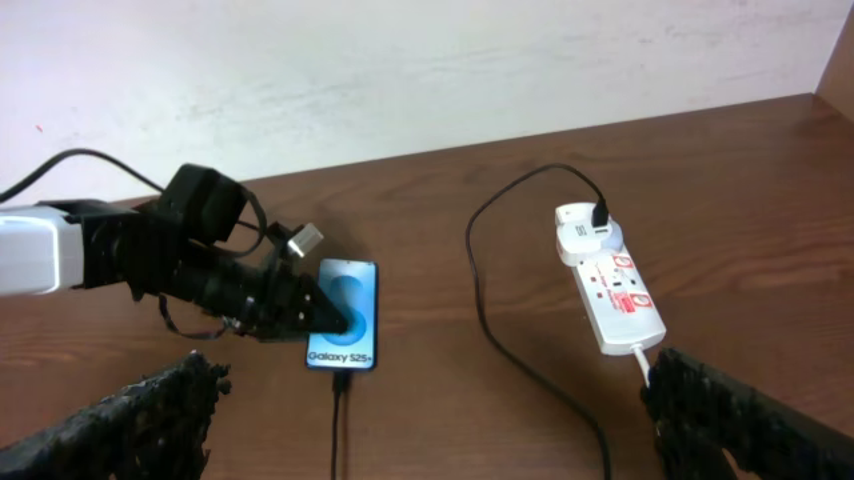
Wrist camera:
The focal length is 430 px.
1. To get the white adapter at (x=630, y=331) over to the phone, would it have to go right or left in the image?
Left.
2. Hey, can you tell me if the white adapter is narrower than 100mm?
Yep.
